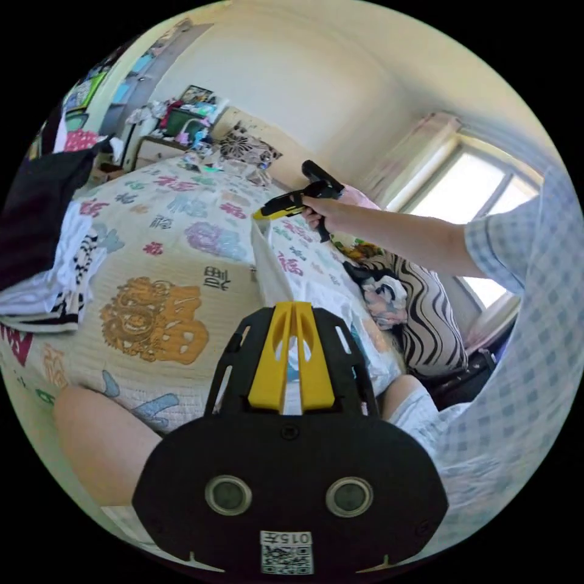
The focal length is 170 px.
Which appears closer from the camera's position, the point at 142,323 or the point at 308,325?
the point at 308,325

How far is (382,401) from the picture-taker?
0.522 meters

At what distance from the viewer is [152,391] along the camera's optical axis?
173mm

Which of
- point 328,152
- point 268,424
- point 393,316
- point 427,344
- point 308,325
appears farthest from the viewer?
point 328,152

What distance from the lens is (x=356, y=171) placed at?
2.056 m

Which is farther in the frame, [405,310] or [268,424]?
[405,310]

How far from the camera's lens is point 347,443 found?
4.1 centimetres

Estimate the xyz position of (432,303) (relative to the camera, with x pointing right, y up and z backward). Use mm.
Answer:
(749, -30, -750)

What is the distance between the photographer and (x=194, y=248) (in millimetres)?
407

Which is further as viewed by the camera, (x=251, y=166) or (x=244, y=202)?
(x=251, y=166)

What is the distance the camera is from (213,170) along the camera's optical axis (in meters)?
1.024

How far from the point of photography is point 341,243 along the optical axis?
130.5cm

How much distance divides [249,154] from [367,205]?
1.326 m

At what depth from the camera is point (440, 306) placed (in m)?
0.741

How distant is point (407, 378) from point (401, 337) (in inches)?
13.91

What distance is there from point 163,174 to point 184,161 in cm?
46.2

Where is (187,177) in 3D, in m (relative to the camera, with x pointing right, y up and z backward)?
(-0.600, 0.677, -0.697)

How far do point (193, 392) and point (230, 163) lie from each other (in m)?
1.761

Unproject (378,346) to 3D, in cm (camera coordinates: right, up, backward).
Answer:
(35.2, -20.2, -65.3)

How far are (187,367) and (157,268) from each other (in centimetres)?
23.4

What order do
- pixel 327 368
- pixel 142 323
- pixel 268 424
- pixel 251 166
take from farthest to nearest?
pixel 251 166 > pixel 142 323 > pixel 327 368 > pixel 268 424

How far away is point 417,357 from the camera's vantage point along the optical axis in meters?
0.644

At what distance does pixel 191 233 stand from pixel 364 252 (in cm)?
143.2
